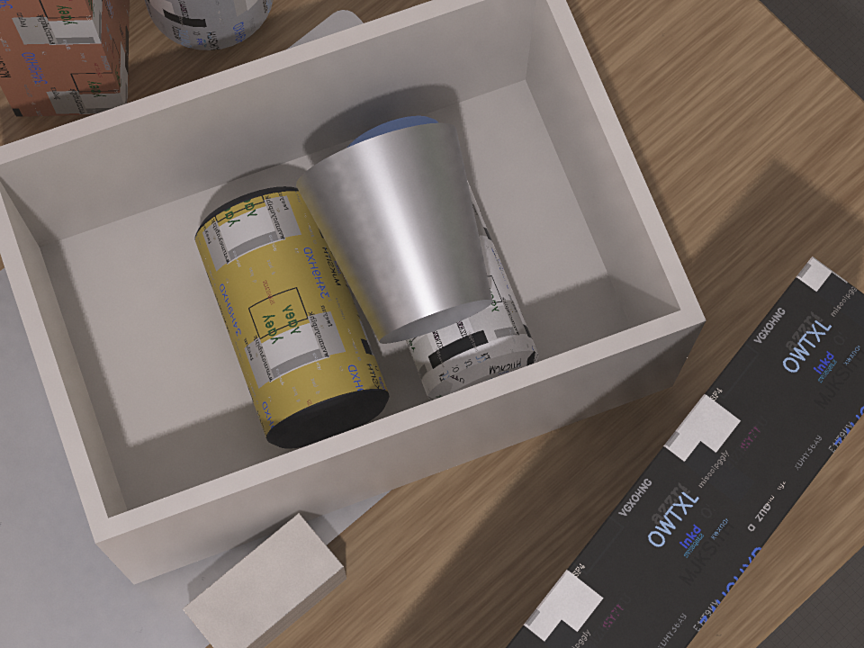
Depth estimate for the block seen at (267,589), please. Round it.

36 inches

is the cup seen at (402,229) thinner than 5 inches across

yes

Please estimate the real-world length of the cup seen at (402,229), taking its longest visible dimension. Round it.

4 inches

